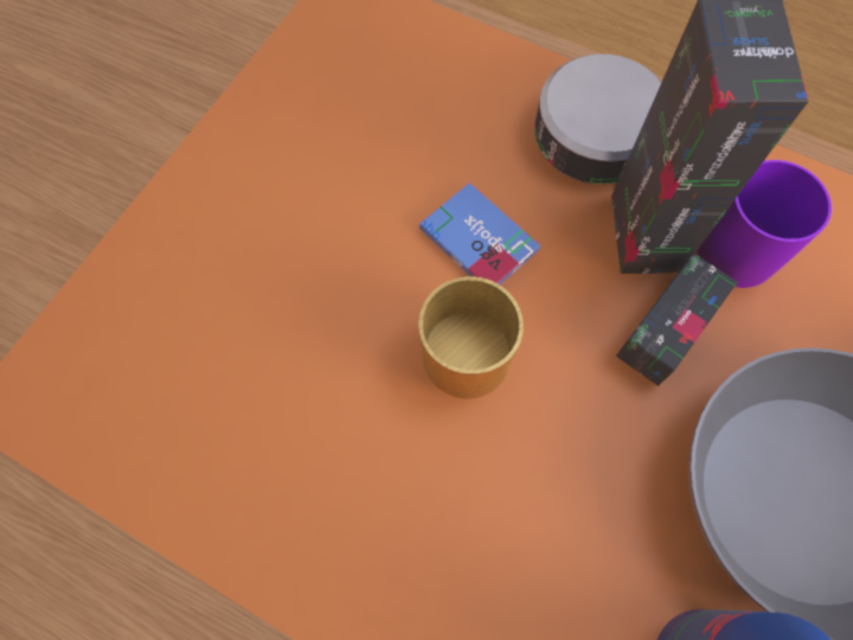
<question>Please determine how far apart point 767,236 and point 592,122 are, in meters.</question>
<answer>~0.13 meters</answer>
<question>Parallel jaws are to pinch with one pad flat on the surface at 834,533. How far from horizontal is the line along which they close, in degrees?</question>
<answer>~90°</answer>
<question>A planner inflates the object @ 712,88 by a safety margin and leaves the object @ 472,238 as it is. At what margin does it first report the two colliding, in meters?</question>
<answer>~0.05 meters</answer>
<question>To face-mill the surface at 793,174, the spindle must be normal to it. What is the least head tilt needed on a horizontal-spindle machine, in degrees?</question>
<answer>~0°</answer>
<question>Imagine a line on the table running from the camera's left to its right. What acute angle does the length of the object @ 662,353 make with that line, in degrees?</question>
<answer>~51°</answer>
